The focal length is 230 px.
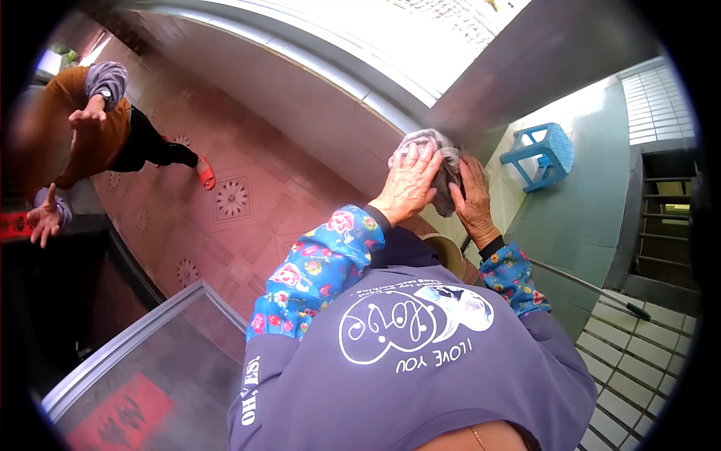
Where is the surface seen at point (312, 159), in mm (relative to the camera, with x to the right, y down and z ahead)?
(-205, -383, 1177)

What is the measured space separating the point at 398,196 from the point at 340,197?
2.889ft

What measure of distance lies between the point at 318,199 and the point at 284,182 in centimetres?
21.1

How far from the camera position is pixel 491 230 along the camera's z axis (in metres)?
0.377

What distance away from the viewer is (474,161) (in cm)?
37.7

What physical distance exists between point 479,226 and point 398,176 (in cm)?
17.7

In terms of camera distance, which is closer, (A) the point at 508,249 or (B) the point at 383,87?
(A) the point at 508,249

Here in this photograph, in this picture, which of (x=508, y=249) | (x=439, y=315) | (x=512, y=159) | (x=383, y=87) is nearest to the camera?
(x=439, y=315)

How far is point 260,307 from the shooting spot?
0.814ft

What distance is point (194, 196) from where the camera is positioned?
112.9 centimetres

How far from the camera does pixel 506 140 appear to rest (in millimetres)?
1194

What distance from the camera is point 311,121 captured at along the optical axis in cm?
108.2

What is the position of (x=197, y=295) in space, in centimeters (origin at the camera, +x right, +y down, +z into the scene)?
(-85.4, 35.1, 104.3)

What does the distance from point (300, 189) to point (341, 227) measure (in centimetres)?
95.1

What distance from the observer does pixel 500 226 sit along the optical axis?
1227 millimetres

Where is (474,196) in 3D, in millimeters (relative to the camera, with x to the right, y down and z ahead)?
(219, -62, 369)

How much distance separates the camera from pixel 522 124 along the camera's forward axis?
1.169m

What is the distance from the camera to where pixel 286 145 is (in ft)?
3.709

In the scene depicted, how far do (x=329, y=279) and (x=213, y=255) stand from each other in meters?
1.194

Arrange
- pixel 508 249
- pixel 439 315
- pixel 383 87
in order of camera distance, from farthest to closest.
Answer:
pixel 383 87 > pixel 508 249 > pixel 439 315

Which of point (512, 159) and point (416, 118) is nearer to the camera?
point (416, 118)

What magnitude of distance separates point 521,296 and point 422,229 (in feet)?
3.110
